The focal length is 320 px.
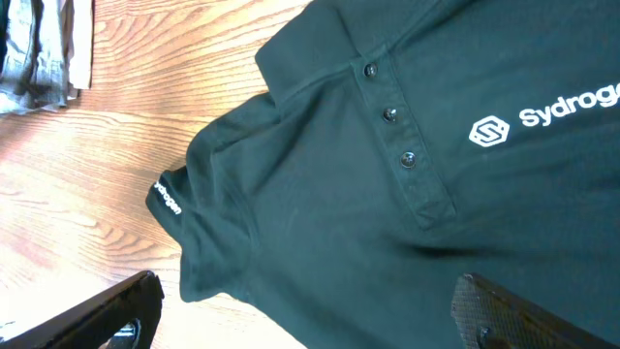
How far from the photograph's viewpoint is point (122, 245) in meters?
0.434

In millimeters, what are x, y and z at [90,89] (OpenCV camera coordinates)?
(-315, -121, 453)

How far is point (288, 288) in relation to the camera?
27.7cm

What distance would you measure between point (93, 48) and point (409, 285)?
1.665 feet

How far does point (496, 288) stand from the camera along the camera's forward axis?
0.256ft

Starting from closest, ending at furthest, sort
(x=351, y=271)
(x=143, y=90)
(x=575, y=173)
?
(x=575, y=173)
(x=351, y=271)
(x=143, y=90)

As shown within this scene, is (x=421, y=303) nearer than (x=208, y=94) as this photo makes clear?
Yes

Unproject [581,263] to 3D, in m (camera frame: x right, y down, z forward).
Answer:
(0.162, 0.053, 0.184)

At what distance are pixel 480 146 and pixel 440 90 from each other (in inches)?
1.83

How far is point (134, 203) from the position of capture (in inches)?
16.35

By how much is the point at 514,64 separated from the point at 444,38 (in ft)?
0.158

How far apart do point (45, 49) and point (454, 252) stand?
555 mm

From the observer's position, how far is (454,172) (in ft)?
0.707

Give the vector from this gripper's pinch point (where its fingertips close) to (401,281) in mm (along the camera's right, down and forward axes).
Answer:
(70, 46, 138)

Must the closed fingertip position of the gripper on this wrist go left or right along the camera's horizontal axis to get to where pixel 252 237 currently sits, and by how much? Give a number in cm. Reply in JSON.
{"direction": "left", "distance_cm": 5.1}

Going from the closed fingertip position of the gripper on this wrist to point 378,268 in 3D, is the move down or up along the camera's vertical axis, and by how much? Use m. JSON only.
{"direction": "down", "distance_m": 0.038}

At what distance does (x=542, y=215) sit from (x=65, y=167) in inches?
24.23

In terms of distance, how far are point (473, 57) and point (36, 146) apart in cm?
67.3

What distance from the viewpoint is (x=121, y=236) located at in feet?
1.424

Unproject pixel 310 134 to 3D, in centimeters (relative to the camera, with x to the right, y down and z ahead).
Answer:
(0.3, -3.3, 26.7)

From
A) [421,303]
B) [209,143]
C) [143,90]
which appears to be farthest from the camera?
[143,90]

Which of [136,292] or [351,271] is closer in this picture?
[136,292]

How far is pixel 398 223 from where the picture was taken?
235 mm

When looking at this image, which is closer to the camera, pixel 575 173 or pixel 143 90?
pixel 575 173

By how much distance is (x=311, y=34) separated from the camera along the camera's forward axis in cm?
26.2

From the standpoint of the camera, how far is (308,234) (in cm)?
26.6

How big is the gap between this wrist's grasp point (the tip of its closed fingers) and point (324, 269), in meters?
0.173
